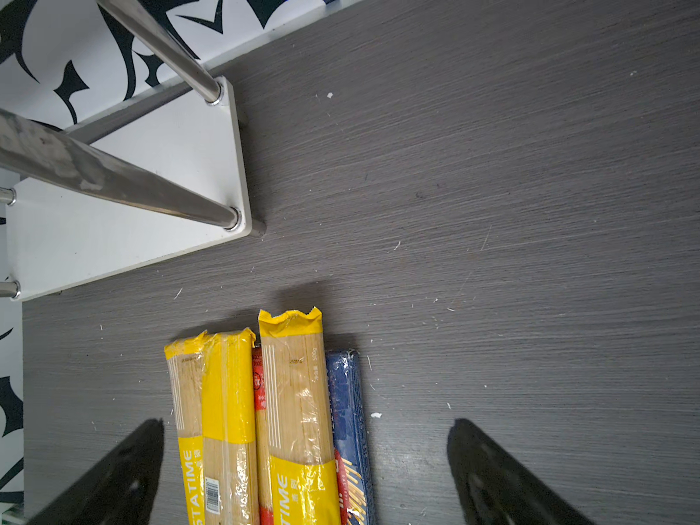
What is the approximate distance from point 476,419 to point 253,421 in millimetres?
259

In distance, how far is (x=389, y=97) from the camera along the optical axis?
15.10 inches

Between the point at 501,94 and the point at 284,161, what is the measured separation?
0.272 m

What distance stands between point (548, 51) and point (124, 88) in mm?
653

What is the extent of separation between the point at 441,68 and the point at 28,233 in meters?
0.698

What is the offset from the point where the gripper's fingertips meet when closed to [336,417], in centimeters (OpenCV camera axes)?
(-0.6, 11.5, 24.4)

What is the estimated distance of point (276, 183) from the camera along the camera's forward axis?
416 millimetres

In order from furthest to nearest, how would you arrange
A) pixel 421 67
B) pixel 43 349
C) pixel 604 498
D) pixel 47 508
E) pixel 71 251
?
pixel 43 349
pixel 71 251
pixel 421 67
pixel 604 498
pixel 47 508

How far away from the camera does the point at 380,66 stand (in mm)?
390

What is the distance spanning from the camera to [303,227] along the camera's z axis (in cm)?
40.0

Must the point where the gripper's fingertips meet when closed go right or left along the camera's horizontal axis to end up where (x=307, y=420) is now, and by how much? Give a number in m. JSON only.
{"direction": "left", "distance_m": 0.037}

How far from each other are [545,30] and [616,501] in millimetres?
441

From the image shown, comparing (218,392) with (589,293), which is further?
(218,392)

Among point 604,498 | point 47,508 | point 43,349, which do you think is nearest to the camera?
point 47,508

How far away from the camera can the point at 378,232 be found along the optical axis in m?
0.375

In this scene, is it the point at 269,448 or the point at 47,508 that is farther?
the point at 269,448

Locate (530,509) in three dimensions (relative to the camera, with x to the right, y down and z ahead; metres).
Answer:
(0.038, 0.049, 0.067)

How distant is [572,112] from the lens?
335mm

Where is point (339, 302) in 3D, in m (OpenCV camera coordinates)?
(-0.016, 0.048, 0.380)

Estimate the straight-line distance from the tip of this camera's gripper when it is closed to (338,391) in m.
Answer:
0.260

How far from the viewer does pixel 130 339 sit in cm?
46.5

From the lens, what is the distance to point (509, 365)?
33.1cm

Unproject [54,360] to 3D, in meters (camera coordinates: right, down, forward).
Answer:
(-0.584, 0.180, 0.510)

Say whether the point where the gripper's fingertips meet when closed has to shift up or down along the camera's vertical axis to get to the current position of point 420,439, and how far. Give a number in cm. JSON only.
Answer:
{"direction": "down", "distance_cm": 13.7}

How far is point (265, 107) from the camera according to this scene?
430mm

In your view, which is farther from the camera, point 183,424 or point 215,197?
point 183,424
